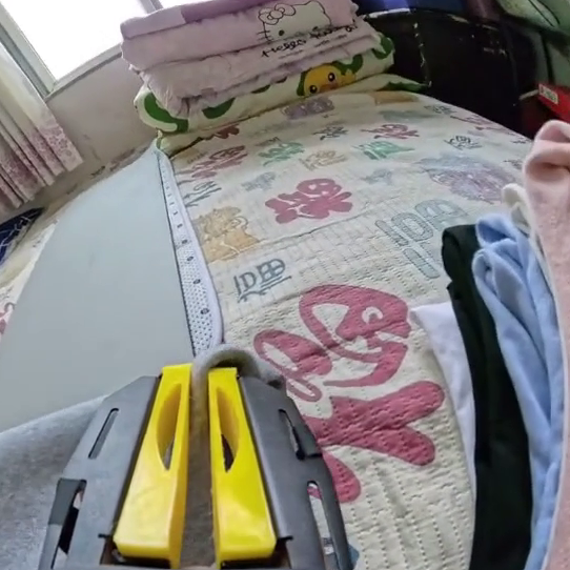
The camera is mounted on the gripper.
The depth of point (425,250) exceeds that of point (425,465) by two hundred twenty-five millimetres.
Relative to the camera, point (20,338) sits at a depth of five hundred thirty-five millimetres.
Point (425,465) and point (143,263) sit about six hundred twenty-seven millimetres from each other.
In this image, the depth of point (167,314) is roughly four hundred fifty-seven millimetres.
